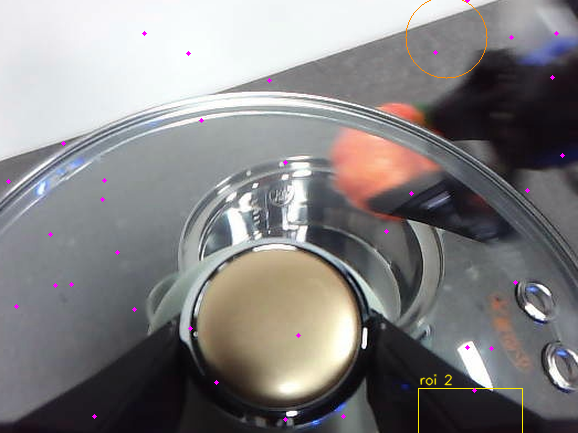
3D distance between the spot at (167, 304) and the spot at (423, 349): 2.7 inches
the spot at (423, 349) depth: 4.2 inches
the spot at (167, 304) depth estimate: 5.3 inches
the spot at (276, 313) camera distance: 4.2 inches
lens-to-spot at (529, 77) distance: 10.6 inches
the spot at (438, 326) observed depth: 21.5 inches
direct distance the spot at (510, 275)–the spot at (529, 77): 5.3 inches
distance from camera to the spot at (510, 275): 7.3 inches
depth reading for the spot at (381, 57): 36.2 inches
